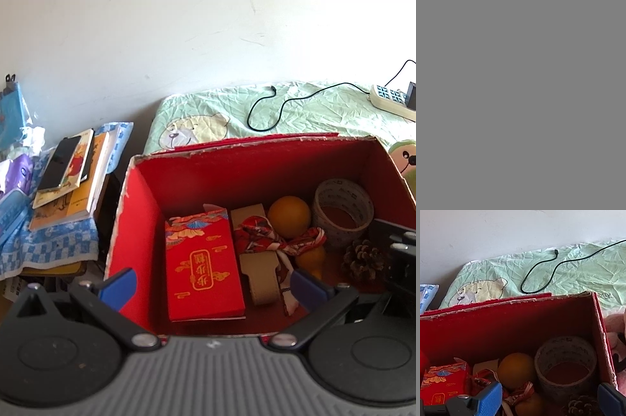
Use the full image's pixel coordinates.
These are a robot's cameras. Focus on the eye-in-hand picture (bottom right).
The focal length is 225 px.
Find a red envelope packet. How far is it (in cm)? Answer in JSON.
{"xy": [445, 385], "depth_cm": 26.2}
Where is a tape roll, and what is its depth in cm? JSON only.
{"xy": [566, 364], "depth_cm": 30.1}
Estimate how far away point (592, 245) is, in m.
0.53
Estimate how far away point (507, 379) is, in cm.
26.0
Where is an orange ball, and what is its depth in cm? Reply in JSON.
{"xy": [516, 369], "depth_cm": 26.1}
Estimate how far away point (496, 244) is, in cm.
55.0
